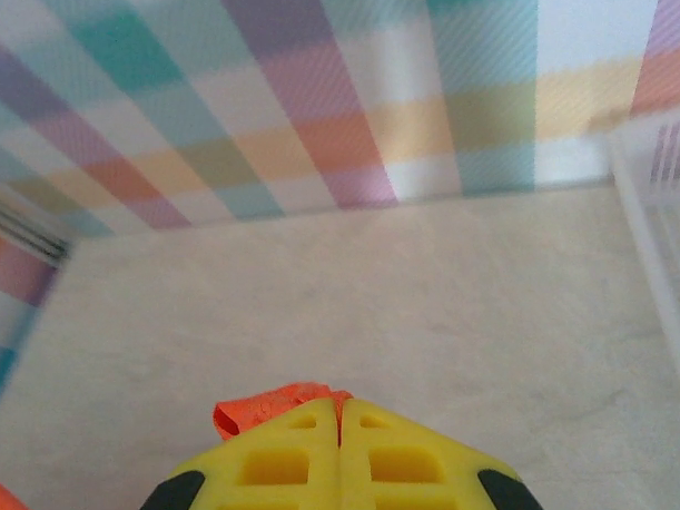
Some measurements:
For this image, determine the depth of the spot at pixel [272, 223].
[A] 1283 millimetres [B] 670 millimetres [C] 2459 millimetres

[B]

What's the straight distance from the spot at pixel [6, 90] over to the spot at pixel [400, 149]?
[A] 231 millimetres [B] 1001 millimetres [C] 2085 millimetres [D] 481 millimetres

[D]

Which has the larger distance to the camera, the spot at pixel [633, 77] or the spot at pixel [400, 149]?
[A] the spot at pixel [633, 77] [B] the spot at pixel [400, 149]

[B]

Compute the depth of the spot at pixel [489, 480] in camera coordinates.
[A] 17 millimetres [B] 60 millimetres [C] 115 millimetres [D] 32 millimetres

[B]

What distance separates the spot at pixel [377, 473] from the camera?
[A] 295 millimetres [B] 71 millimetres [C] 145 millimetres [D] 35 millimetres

[B]

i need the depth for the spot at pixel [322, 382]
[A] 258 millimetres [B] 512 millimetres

[B]

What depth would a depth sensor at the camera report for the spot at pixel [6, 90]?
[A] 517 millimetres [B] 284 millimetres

[A]

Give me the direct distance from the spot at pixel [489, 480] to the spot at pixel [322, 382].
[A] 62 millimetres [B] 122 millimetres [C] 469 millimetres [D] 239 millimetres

[C]

